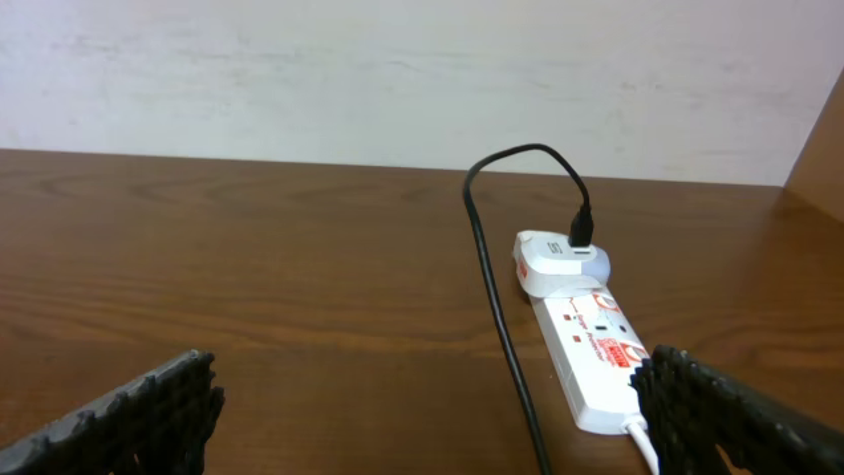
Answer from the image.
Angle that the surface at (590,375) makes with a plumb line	80 degrees
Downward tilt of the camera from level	32 degrees
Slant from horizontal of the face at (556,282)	80 degrees
